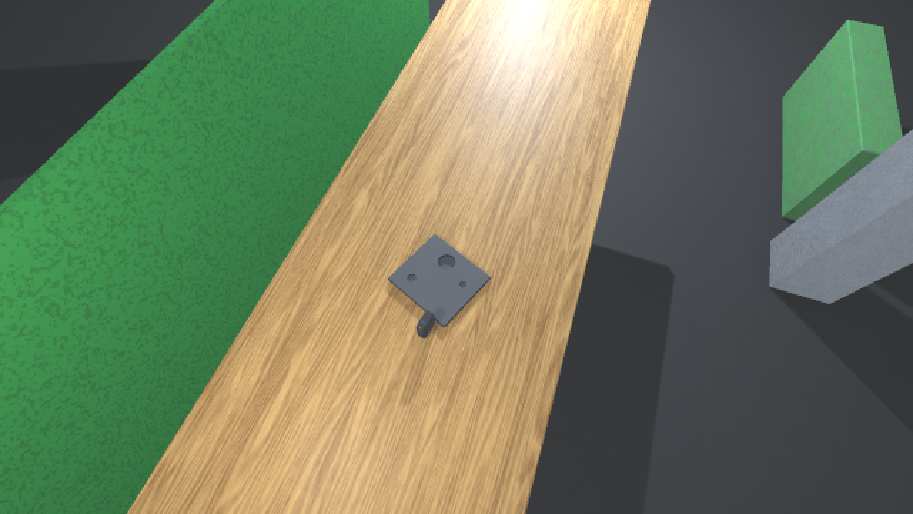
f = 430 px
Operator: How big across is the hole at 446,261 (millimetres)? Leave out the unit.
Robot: 34
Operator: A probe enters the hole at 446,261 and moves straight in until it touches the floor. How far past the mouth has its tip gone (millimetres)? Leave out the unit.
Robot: 9
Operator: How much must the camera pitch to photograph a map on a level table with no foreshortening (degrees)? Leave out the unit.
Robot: 28
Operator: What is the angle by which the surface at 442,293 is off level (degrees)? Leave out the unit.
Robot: 0
